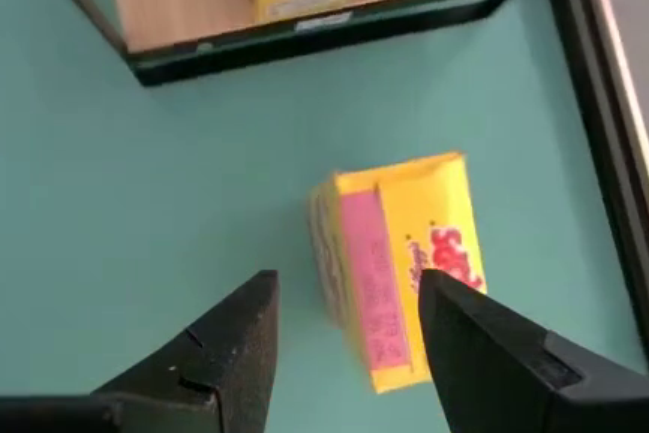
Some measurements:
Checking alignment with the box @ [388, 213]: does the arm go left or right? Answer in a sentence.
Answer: I'm going with right.
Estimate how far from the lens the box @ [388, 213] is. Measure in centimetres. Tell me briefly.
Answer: About 15.0 centimetres.
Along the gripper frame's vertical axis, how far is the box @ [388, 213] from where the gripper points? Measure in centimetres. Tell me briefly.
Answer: Just 0.2 centimetres up.
